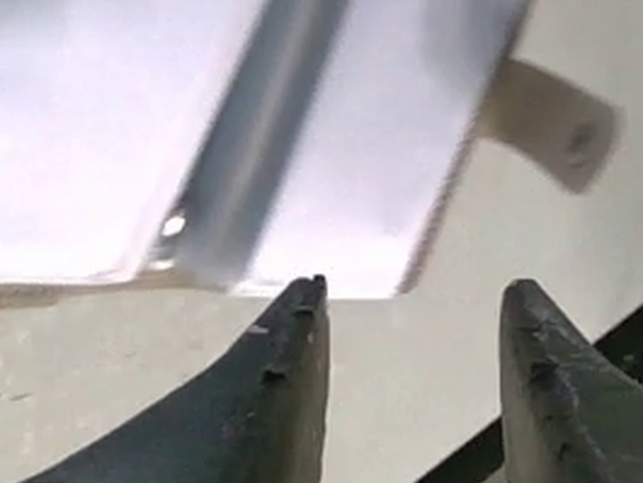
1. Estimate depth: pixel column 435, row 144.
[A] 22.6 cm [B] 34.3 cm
A
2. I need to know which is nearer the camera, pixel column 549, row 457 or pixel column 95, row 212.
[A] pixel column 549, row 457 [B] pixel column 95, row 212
A
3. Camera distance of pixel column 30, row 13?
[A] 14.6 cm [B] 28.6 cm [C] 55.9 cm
A
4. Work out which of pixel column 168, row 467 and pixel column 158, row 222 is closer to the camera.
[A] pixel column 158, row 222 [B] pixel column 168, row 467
B
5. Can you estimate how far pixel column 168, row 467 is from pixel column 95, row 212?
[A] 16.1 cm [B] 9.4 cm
B
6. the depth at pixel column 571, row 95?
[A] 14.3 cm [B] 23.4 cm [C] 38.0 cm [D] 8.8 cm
B
